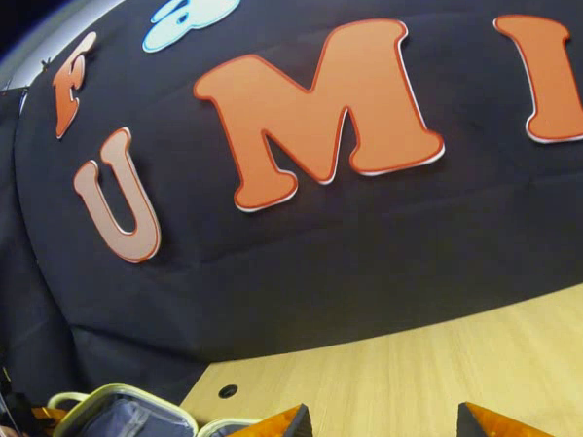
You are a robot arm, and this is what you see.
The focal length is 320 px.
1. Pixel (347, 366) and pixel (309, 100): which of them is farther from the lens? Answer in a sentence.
My answer is pixel (347, 366).
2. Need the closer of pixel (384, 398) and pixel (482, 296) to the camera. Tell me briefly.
Pixel (384, 398).
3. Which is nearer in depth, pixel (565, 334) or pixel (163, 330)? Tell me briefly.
Pixel (565, 334), it seems.
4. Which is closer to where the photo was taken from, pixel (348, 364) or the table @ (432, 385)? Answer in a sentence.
The table @ (432, 385) is in front.
